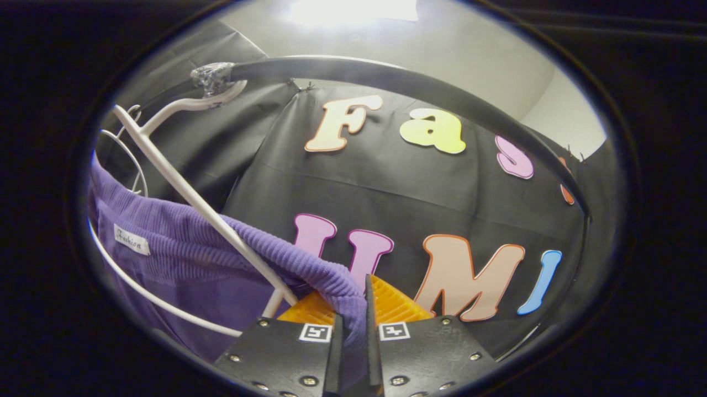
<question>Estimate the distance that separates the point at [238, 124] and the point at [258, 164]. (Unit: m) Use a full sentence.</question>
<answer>The vector from the point at [238, 124] to the point at [258, 164] has a length of 0.225 m.</answer>
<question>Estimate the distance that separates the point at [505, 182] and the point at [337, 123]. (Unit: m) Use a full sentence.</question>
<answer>The vector from the point at [505, 182] to the point at [337, 123] has a length of 0.664 m.</answer>
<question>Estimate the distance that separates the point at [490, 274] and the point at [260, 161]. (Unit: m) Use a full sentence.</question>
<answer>The vector from the point at [490, 274] to the point at [260, 161] has a length of 0.895 m.</answer>
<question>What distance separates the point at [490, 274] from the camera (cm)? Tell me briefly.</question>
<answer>The point at [490, 274] is at a depth of 33.4 cm.</answer>
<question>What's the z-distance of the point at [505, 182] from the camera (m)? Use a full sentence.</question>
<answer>The distance between the lens and the point at [505, 182] is 0.419 m.</answer>
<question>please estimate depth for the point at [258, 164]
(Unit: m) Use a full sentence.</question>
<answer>The distance from the camera to the point at [258, 164] is 0.612 m.</answer>
